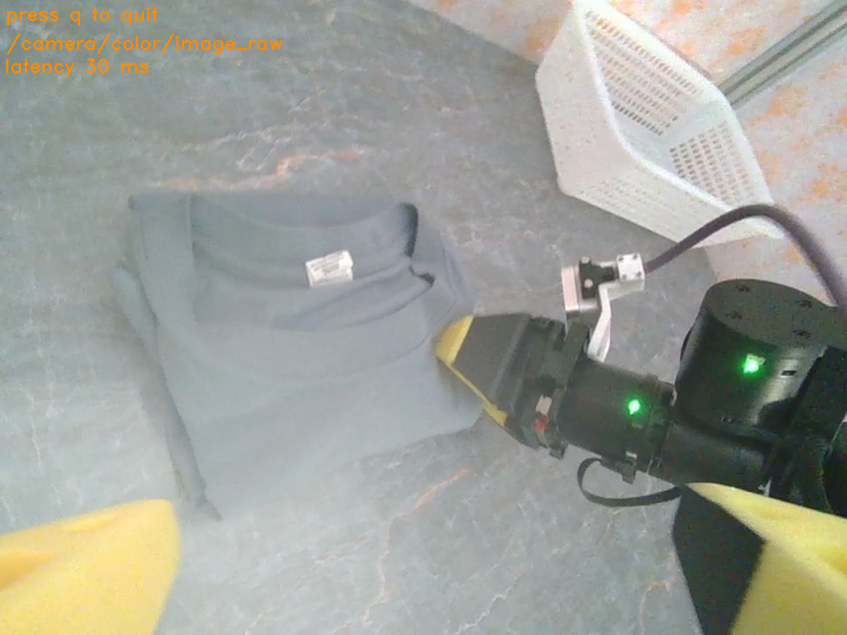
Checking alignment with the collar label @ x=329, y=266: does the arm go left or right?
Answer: Left.
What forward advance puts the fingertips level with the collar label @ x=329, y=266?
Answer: 0.229 meters.
